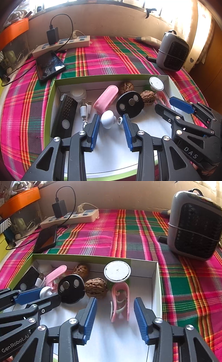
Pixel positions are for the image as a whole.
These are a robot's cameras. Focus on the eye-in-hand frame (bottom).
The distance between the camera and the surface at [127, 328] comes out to 11.7 cm.
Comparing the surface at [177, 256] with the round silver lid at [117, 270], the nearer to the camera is the round silver lid at [117, 270].
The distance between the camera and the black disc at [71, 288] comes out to 14.0 cm.
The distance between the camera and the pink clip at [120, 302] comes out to 12.4 cm.
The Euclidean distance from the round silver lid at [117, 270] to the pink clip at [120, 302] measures 3.9 cm.
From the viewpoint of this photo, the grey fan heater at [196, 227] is 13.3 cm away.
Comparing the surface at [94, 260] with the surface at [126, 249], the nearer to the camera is the surface at [94, 260].
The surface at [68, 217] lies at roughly 33.5 cm from the camera.
